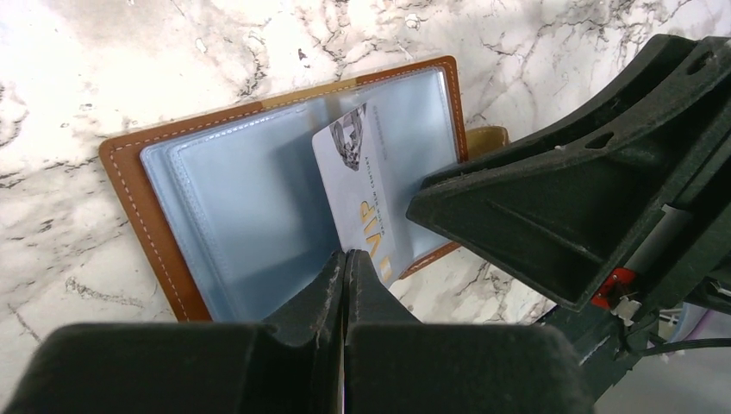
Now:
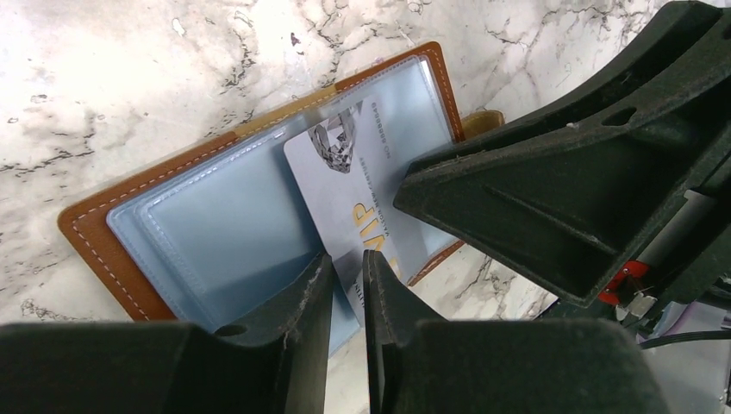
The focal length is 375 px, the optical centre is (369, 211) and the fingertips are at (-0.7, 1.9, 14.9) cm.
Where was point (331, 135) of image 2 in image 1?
[346, 133]
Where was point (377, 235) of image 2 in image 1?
[375, 233]
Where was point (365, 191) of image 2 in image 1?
[368, 190]
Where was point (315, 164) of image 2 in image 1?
[335, 160]
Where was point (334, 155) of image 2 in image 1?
[347, 152]
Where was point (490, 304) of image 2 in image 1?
[491, 303]
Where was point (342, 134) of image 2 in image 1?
[353, 132]
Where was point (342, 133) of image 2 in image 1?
[353, 131]
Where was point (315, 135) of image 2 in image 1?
[334, 131]
